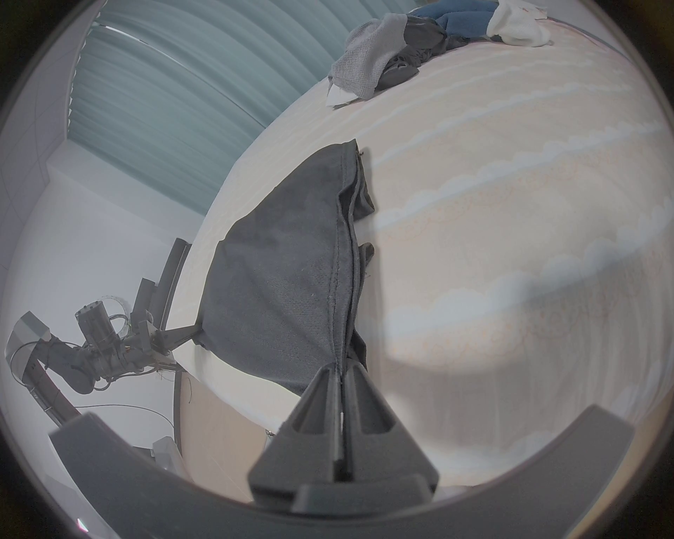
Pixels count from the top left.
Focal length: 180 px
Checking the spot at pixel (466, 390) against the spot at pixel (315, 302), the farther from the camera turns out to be the spot at pixel (315, 302).
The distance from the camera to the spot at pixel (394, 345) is 94 mm.
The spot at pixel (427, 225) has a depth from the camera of 107 mm.
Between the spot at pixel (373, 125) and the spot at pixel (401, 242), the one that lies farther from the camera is the spot at pixel (373, 125).
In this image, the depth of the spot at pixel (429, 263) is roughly 98 mm.
